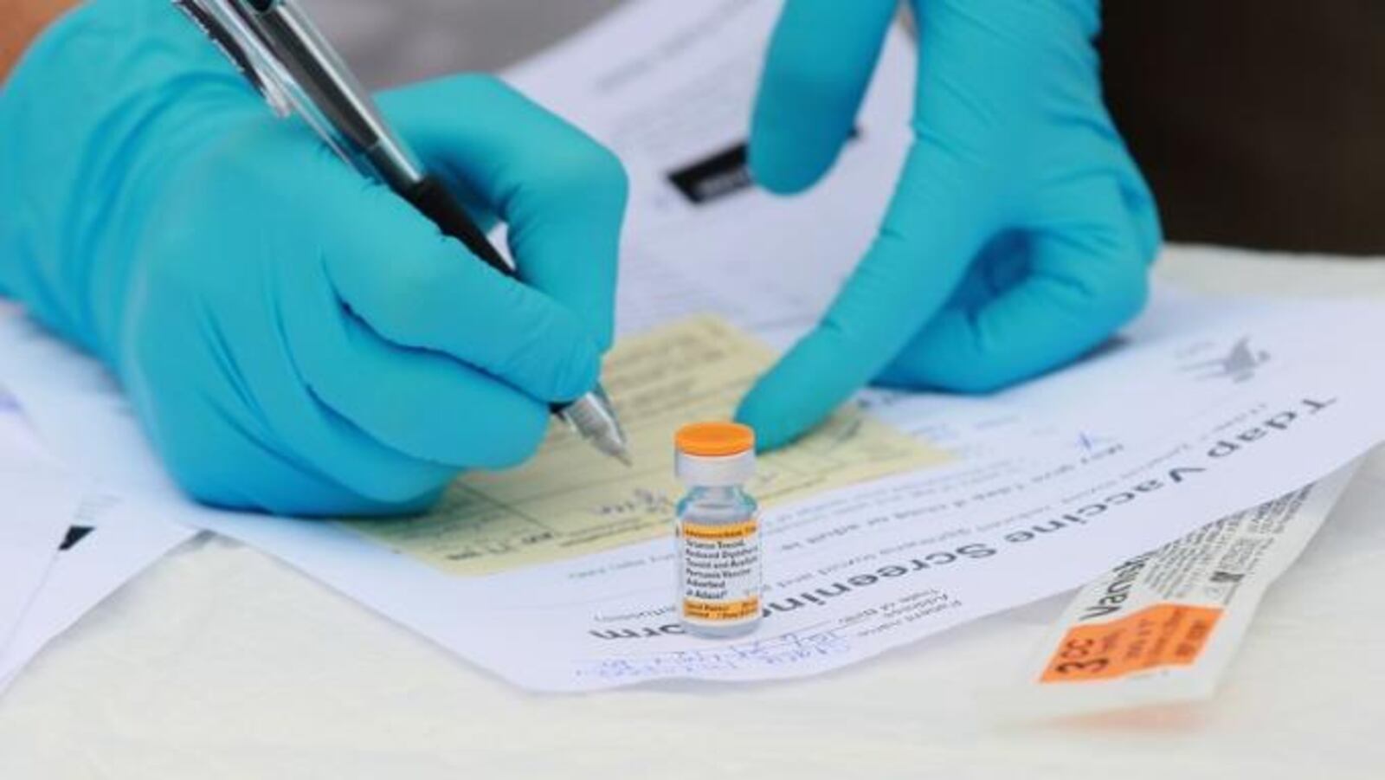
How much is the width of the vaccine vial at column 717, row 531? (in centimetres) 1.4 centimetres
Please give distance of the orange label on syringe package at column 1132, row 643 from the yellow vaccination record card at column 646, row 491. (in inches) The distance is about 5.1 inches.
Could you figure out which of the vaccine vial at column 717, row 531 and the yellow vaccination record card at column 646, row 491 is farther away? The yellow vaccination record card lies farther out.
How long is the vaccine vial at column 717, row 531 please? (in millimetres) Best guess, 38 millimetres.
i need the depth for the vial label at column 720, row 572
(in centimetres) The vial label at column 720, row 572 sits about 50.9 centimetres away.
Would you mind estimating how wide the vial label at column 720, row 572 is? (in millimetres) I'd say 18 millimetres.
